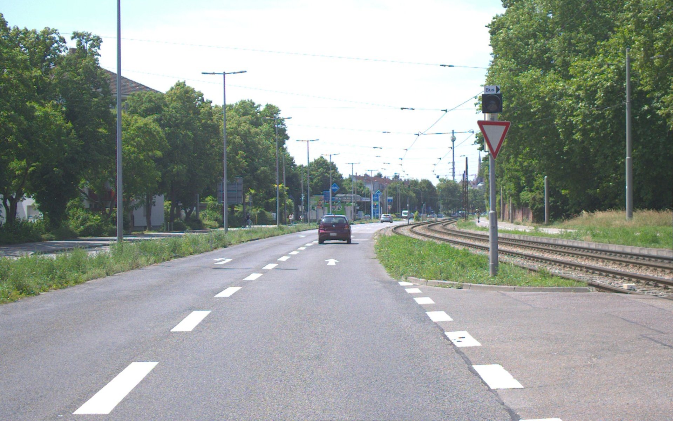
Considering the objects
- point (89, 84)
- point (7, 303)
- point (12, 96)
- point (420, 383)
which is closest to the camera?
point (420, 383)

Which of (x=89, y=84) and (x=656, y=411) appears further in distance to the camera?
(x=89, y=84)

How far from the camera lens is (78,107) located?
79.1 meters

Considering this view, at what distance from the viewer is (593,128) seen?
78541mm

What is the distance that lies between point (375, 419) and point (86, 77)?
236ft

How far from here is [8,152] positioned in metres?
62.1

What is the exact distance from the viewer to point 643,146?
66.7 meters

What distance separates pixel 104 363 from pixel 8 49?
4629 centimetres

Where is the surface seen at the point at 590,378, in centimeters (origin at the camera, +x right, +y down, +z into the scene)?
(221, 148, 1040)

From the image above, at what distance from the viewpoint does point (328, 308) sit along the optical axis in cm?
1911

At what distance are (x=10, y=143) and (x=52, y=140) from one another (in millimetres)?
7405

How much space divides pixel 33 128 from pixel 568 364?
50.9 metres

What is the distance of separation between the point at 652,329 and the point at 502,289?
305 inches

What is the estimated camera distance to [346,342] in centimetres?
1379

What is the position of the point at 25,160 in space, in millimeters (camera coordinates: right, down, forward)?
(-16735, -2466, 65082)

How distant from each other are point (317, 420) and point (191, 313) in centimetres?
1004

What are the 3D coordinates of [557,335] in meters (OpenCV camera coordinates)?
(2.56, 1.47, 13.81)

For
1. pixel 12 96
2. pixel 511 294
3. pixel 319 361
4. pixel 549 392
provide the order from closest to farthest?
pixel 549 392 < pixel 319 361 < pixel 511 294 < pixel 12 96

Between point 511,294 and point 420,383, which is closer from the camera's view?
point 420,383

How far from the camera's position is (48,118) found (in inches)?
2662

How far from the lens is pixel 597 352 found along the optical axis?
12.1 m

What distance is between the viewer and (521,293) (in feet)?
68.2

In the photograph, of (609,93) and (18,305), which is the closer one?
(18,305)
